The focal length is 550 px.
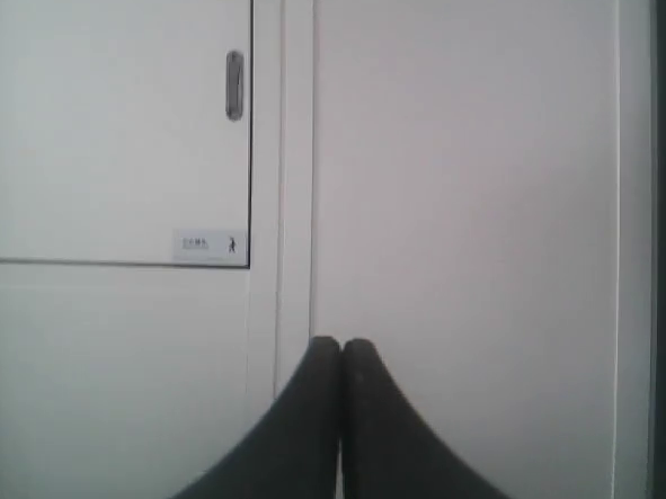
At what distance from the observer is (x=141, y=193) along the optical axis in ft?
3.740

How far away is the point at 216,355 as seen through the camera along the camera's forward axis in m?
1.115

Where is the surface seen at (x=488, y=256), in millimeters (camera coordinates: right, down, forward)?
(278, 12, 992)

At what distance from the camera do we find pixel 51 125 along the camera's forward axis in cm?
116.2

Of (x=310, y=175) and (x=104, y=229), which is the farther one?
(x=104, y=229)

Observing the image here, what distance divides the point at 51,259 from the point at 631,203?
111.2 cm

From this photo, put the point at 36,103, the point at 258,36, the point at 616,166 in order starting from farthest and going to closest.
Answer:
the point at 36,103
the point at 258,36
the point at 616,166

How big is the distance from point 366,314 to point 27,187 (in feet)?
2.472

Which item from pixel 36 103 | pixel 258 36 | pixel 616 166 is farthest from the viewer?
pixel 36 103

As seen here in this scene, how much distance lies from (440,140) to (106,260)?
708mm

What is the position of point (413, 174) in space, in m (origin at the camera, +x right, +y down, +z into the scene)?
(0.148, -0.139, 1.017)

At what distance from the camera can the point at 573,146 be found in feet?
3.164

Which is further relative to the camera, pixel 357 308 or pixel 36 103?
pixel 36 103

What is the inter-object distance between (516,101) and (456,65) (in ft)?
0.412

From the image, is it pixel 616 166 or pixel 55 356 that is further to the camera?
pixel 55 356

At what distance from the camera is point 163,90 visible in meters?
1.126

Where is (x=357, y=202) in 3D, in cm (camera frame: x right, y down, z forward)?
(4.7, -8.9, 104.1)

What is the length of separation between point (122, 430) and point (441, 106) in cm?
89.4

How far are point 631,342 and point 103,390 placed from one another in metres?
0.998

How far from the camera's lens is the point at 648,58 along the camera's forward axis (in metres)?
0.932

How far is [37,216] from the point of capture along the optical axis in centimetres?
117.0

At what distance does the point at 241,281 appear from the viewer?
1108 mm

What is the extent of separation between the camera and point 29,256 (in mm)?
1173
